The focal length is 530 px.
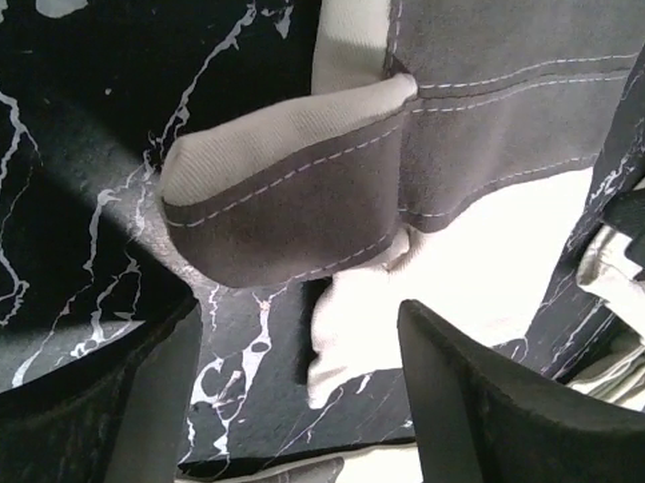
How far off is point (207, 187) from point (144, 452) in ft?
0.167

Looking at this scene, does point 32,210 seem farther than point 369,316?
No

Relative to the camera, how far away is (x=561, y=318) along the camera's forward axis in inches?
12.50

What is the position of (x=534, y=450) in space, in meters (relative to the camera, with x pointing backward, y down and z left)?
(-0.061, 0.024, -0.025)

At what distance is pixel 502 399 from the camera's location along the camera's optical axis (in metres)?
0.077

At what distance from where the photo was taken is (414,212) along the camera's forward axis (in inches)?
5.81

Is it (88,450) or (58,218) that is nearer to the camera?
(88,450)

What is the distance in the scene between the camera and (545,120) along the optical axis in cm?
17.3

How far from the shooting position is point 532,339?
31.3 centimetres

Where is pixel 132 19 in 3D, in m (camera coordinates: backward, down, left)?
(-0.100, -0.043, 0.037)

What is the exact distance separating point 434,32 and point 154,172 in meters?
0.075

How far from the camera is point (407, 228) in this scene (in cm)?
15.5

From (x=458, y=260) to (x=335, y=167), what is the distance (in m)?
0.084

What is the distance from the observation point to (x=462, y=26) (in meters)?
0.131

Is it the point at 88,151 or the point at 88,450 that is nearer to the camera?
the point at 88,450

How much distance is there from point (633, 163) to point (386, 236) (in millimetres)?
175

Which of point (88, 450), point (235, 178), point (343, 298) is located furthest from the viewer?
point (343, 298)

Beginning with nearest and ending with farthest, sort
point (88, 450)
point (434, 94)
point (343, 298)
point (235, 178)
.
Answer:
1. point (88, 450)
2. point (235, 178)
3. point (434, 94)
4. point (343, 298)

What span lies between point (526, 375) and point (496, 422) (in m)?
0.021

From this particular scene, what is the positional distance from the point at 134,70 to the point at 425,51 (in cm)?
6.9

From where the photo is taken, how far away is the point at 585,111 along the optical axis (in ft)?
0.599

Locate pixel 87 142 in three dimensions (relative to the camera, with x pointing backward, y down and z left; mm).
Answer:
(-108, -21, 50)

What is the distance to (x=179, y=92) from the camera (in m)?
0.113
